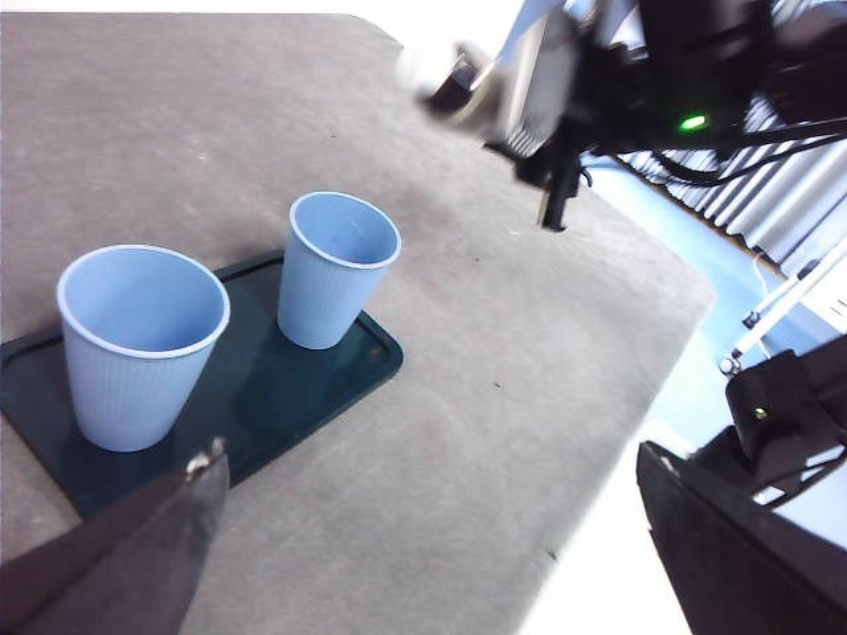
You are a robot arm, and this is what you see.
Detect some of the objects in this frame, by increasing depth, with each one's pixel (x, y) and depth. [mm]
1. light blue cup: [140, 324]; 375 mm
2. black tray: [260, 392]; 445 mm
3. light blue cup: [339, 248]; 495 mm

